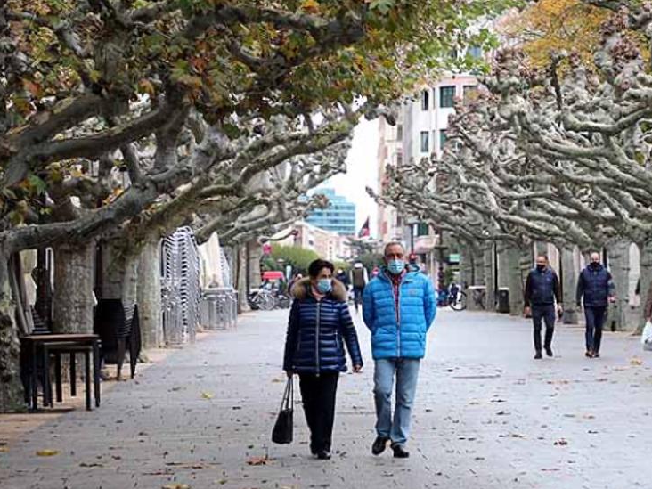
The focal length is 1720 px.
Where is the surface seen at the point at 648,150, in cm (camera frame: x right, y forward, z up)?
(813, 4296, 235)

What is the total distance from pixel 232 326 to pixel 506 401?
35.3 meters

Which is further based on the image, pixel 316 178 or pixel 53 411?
pixel 316 178

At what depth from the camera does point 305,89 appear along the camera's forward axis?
16903mm

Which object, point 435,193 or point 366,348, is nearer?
point 366,348

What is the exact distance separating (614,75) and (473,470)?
13724mm

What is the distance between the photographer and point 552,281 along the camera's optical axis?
29306mm

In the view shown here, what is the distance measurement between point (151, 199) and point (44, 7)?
3759 millimetres

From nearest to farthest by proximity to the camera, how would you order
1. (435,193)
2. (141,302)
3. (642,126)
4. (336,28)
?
(336,28)
(141,302)
(642,126)
(435,193)

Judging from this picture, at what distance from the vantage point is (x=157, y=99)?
55.7 ft

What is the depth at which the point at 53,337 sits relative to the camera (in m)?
19.4

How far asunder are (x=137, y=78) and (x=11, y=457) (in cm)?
373

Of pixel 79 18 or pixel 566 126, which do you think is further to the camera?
pixel 566 126

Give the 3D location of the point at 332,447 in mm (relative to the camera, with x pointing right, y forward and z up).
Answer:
(57, 14597, -1721)

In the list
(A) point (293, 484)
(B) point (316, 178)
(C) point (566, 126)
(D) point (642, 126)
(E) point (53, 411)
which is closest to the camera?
(A) point (293, 484)

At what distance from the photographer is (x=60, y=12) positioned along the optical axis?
16.6 m

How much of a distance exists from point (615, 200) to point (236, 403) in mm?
18851

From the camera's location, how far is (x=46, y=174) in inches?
762

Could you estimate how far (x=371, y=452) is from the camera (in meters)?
14.0

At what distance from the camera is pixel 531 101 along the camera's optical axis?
36120 millimetres

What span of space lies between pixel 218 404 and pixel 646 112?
1242 centimetres

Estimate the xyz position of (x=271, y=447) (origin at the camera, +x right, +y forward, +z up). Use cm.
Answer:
(-47, 1472, -173)

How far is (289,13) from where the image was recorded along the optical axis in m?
14.9
